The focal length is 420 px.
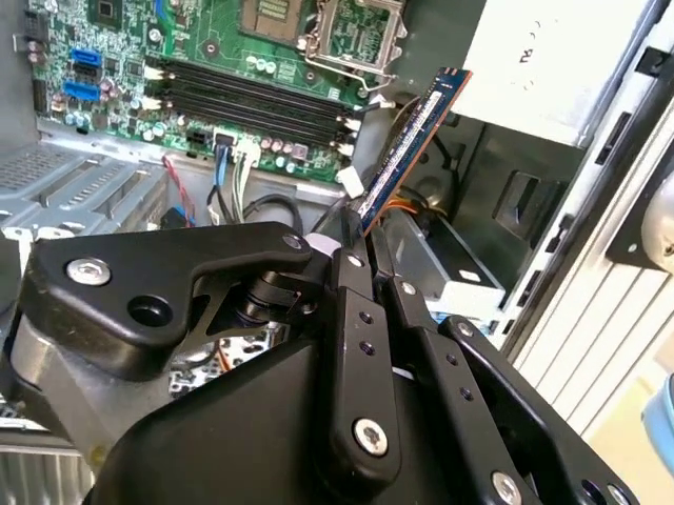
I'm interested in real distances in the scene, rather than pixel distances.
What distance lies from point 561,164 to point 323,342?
0.225m

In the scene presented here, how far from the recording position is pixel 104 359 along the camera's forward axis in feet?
0.208

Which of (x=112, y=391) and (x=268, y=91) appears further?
(x=268, y=91)

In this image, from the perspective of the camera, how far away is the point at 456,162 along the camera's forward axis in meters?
0.373

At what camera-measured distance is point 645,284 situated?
494 millimetres

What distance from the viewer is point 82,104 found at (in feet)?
1.017

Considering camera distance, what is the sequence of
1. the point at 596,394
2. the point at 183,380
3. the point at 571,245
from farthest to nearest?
1. the point at 596,394
2. the point at 183,380
3. the point at 571,245

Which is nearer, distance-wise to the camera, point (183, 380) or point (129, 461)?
point (129, 461)

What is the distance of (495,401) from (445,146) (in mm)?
302

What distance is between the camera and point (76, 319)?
0.202 feet

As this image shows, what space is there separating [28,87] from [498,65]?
0.318 metres

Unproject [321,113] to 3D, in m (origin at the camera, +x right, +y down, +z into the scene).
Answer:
(-0.011, -0.110, 0.329)

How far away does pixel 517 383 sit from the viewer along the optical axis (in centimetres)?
10.2

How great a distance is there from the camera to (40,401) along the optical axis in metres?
0.070

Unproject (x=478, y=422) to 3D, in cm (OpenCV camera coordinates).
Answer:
(2.7, 3.2, 7.8)

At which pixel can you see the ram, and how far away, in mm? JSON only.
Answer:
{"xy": [410, 142], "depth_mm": 147}

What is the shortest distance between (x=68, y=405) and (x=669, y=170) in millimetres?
506

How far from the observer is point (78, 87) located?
304 millimetres
